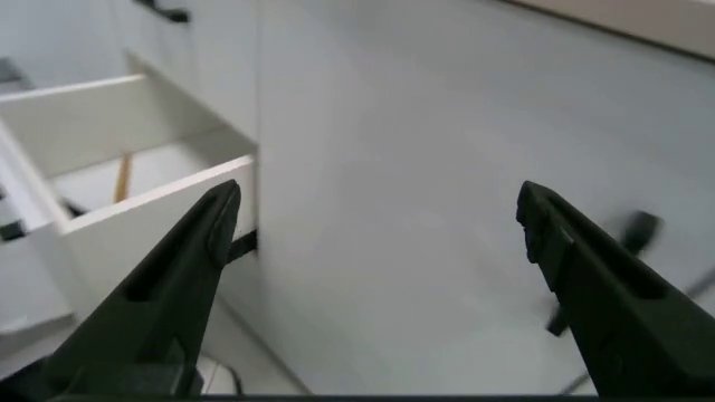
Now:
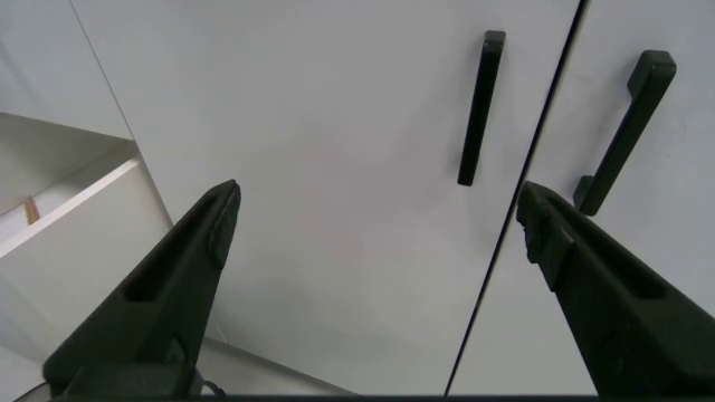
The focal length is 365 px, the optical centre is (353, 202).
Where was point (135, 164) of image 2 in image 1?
[250, 159]
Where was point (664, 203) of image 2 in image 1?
out of view
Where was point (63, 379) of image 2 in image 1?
on the gripper
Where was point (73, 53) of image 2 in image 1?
[241, 57]
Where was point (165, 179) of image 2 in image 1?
[270, 183]
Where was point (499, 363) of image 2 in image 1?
out of view
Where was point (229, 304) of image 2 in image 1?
[276, 304]
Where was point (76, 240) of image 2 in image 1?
[181, 210]
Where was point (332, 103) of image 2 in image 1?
[451, 196]
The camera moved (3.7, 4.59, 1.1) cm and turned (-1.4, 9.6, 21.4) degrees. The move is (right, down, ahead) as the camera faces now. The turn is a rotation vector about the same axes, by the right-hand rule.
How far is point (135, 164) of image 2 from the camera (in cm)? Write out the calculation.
In image 1: (250, 159)
Lens distortion: small
With the camera's turn undone = (250, 159) rotated by (1.4, -9.6, -21.4) degrees = (170, 202)
Shift in y = 202 - 164 = 38 px
Pixels from centre = 202 - 202 = 0 px
Depth = (focal length * move down - pixels from centre * move ahead) / shift = (365 * 4.59 - 0 * 1.1) / 38 = (1675.35 - 0) / 38 = 1675.35 / 38 = 44.1 cm
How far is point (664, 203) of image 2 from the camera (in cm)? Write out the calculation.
In image 1: out of view, so can't triangulate
Depth by eye ~ 23.8 cm
